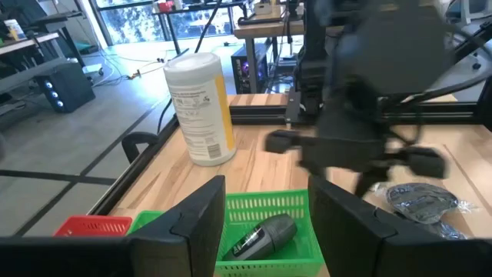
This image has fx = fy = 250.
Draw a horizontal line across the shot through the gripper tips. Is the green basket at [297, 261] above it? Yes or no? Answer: No
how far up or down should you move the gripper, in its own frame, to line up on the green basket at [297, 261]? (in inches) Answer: Down: 6.9 inches
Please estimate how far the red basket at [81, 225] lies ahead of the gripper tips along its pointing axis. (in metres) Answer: About 0.222 metres
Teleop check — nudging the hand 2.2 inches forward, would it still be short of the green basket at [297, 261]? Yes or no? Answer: Yes
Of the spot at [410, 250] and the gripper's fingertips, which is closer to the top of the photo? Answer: The gripper's fingertips
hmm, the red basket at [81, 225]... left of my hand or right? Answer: Left
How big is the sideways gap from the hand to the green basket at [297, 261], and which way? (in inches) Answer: Right: 1.9 inches
